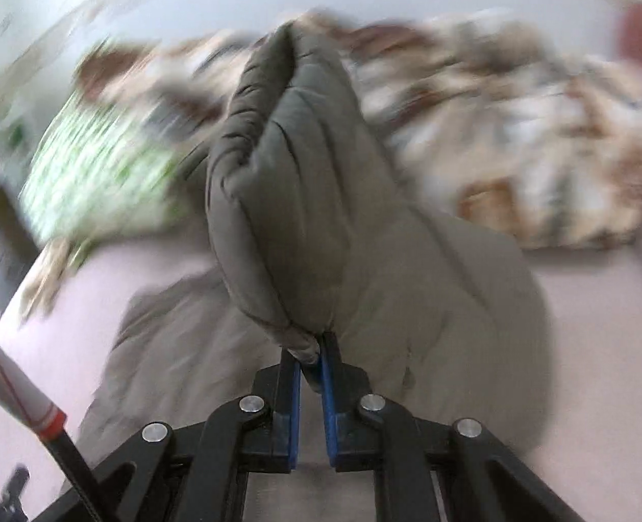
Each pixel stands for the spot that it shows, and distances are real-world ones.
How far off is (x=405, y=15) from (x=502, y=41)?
21.7cm

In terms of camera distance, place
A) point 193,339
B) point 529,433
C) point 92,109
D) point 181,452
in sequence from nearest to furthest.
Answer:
point 181,452
point 529,433
point 193,339
point 92,109

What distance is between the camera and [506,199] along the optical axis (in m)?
0.427

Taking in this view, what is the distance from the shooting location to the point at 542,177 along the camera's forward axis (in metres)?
0.437

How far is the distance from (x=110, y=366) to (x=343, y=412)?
0.454 metres

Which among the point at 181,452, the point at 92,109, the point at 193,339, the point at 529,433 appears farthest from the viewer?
the point at 92,109

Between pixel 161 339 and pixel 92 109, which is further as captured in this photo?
pixel 92 109

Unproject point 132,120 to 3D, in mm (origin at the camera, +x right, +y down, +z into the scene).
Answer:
(-330, -249, 440)

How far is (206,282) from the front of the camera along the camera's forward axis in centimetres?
49.1

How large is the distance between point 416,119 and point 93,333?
2.302 feet

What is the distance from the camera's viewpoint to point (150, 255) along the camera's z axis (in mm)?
607

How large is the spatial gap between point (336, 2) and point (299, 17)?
8.7 cm

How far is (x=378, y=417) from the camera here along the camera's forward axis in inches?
2.87

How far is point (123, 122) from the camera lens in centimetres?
44.1

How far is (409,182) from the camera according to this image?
0.471 meters

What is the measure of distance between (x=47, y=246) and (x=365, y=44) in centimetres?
85.3

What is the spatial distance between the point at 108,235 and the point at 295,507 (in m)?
0.544

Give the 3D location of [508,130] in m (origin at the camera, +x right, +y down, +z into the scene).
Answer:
(0.322, -0.219, 0.431)

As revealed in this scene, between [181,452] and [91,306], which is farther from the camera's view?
[91,306]

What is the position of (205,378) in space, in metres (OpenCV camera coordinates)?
(-0.152, 0.156, 0.375)

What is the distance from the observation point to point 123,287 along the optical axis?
1.802 ft

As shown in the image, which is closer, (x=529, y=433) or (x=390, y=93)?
(x=529, y=433)

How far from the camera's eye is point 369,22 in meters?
0.525
